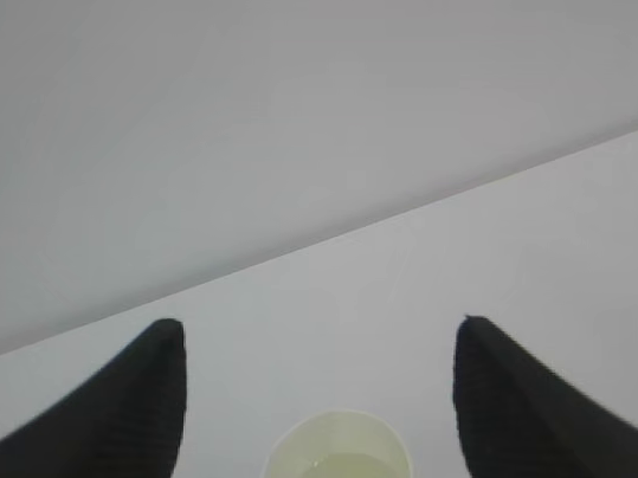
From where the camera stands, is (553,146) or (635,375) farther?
(553,146)

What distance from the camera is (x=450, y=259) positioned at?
1.719 feet

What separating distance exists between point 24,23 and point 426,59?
0.327 m

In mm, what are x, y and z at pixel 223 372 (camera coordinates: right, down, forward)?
(-77, 106, 473)

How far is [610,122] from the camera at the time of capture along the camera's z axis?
63.9cm

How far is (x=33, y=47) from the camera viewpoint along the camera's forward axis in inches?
16.38

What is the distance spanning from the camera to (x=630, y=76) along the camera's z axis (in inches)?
23.89

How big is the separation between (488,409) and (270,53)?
41.6 centimetres

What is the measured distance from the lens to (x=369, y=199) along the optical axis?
0.603 metres

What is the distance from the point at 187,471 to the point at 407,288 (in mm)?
226

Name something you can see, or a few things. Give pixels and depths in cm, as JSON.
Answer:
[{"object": "paper cup", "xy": [337, 464], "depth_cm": 31.7}]

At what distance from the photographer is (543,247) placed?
51.0 cm

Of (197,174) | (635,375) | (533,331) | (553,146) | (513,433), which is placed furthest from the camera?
(553,146)

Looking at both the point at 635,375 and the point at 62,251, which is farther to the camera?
the point at 62,251

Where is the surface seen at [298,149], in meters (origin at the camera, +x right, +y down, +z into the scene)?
(-0.019, -0.084, 0.539)

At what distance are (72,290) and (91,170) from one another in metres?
0.136

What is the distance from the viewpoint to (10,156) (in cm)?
46.2

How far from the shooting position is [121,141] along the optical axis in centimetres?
48.1
